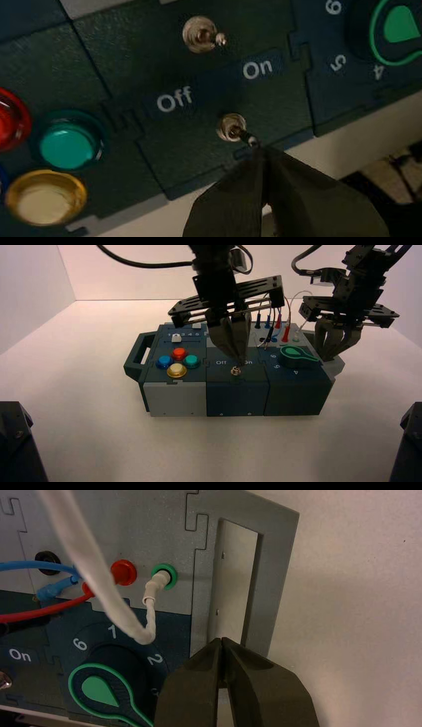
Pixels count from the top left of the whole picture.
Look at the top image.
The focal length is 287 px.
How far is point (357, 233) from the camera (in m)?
0.07
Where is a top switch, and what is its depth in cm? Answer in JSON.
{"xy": [199, 33], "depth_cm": 13.7}
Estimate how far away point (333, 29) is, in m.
0.16
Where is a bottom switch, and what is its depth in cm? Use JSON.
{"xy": [234, 129], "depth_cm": 15.9}
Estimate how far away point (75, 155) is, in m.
0.13
